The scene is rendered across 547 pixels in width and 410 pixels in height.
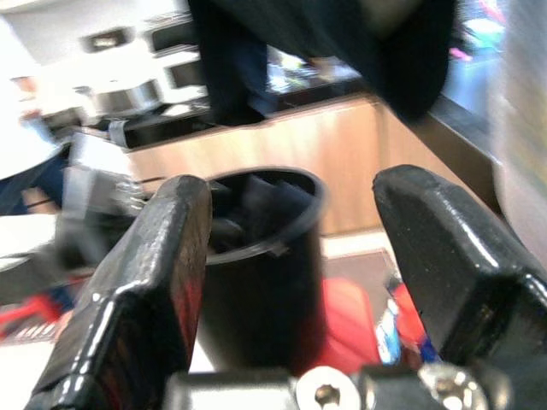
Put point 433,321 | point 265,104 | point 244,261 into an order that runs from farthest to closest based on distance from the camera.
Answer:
point 265,104 > point 244,261 > point 433,321

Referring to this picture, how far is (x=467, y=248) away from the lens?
6.0cm

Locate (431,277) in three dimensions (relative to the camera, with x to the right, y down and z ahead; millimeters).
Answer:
(33, 16, 71)

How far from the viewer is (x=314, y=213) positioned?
442 mm

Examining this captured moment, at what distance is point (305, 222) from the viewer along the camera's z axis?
0.424 metres

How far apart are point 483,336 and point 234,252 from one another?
0.328 metres

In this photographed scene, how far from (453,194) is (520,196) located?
0.268 m

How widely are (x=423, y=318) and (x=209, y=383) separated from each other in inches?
1.97

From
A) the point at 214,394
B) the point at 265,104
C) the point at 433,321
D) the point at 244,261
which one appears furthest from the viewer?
the point at 265,104

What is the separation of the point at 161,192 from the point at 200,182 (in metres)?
0.011

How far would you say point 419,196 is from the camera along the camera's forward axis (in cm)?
7.4

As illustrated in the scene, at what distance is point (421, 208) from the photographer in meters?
0.073

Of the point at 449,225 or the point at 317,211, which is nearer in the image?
the point at 449,225

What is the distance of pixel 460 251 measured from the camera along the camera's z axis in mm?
61

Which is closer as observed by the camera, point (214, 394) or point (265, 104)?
point (214, 394)

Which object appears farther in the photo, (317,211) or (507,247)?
(317,211)

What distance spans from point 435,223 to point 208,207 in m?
0.055

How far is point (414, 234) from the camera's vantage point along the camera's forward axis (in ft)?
0.250

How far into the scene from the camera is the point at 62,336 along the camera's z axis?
0.202 feet

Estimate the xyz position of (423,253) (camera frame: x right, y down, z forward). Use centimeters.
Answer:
(3.3, 1.1, 7.3)

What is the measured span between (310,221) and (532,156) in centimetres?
23.6

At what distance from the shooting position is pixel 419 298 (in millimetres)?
77

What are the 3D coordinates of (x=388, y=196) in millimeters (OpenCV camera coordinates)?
(32, -1, 93)
